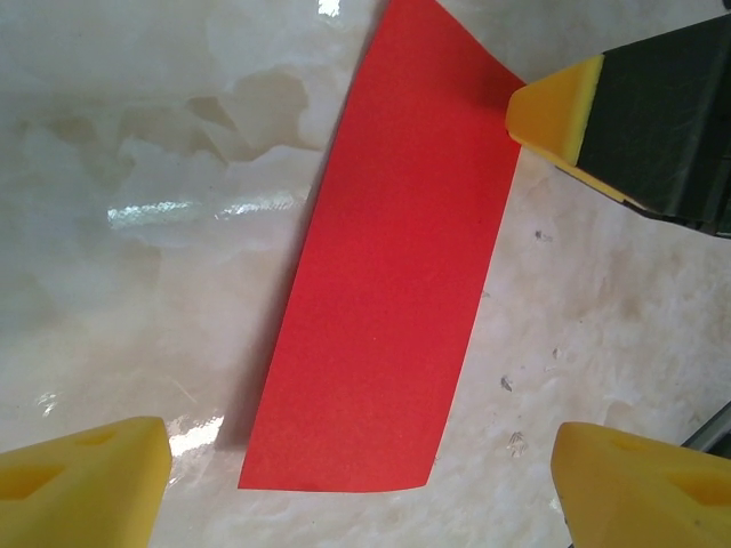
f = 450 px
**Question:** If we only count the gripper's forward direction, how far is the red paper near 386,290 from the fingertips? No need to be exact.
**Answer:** Approx. 0.09 m

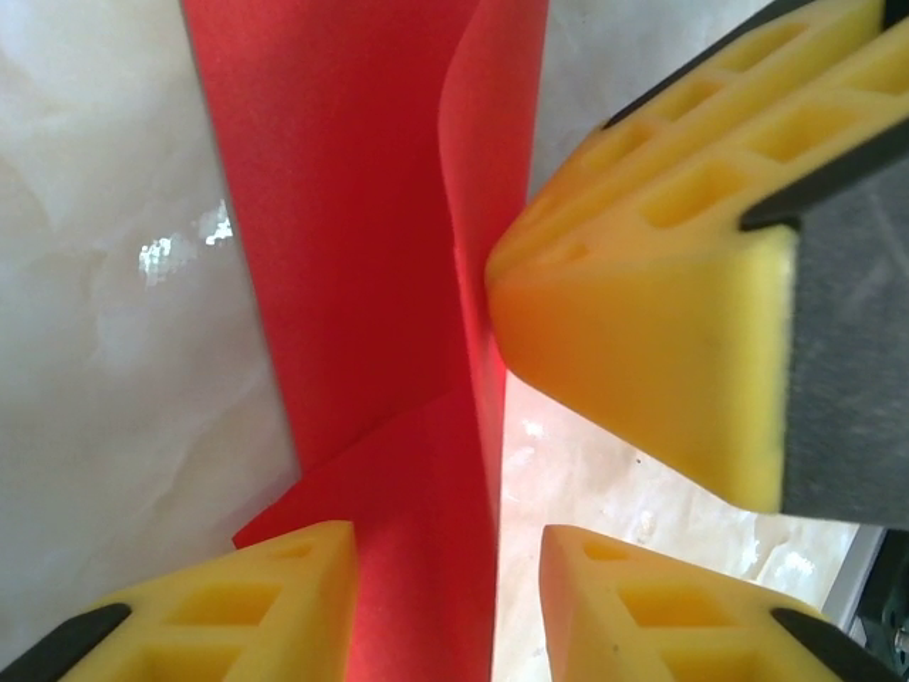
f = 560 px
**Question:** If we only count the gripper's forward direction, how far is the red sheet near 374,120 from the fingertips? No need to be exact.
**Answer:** Approx. 0.04 m

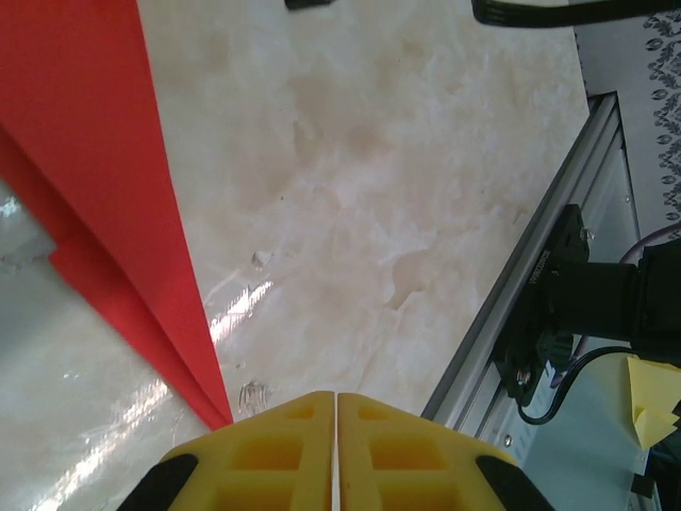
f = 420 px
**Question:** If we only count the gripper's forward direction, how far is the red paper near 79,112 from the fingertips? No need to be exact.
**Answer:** Approx. 0.06 m

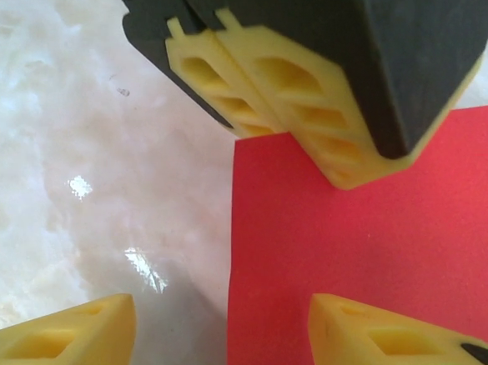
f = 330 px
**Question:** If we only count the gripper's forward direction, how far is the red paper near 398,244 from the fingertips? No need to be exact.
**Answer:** Approx. 0.02 m

